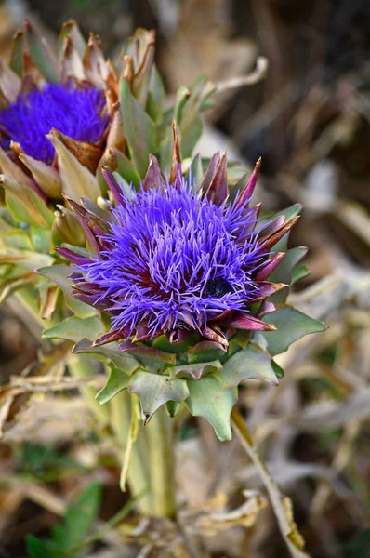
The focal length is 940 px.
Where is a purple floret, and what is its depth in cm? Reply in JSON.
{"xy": [175, 259], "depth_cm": 37.7}
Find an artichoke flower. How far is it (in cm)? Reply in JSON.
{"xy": [184, 289], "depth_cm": 37.9}
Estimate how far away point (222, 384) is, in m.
0.38
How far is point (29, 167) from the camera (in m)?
0.41
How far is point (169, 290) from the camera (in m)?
0.38
